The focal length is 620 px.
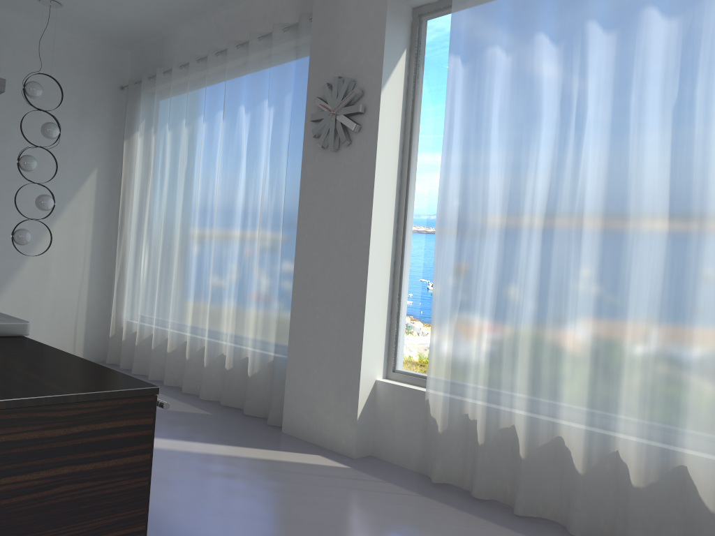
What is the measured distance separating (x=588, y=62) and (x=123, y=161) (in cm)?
516

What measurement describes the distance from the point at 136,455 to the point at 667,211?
2387mm

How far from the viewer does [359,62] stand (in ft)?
13.6

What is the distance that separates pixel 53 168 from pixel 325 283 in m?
3.86

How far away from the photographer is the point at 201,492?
10.5 feet

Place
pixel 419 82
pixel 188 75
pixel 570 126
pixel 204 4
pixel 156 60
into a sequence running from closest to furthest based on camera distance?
pixel 570 126 → pixel 419 82 → pixel 204 4 → pixel 188 75 → pixel 156 60

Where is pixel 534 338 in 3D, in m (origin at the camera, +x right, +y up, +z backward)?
(0.91, -0.36, -3.18)

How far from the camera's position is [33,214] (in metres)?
6.36

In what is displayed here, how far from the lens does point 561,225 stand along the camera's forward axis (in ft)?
10.3

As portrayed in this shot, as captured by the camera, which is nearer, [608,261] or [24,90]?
[608,261]

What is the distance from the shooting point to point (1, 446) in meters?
1.37

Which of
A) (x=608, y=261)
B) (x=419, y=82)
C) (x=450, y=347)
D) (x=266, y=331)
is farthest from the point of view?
(x=266, y=331)

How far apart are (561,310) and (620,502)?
3.07ft

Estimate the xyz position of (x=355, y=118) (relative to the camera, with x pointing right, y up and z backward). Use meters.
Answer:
(-0.01, 1.00, -4.15)

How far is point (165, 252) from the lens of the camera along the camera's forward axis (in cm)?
599

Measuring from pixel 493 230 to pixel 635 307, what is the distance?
86 centimetres

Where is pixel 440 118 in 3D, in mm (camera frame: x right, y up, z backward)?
(534, 963, -3999)

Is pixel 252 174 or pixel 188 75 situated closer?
pixel 252 174

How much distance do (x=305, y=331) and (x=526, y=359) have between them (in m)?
1.72

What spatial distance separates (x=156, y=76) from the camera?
6.39 metres

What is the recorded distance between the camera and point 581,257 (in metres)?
3.09

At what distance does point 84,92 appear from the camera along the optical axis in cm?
666
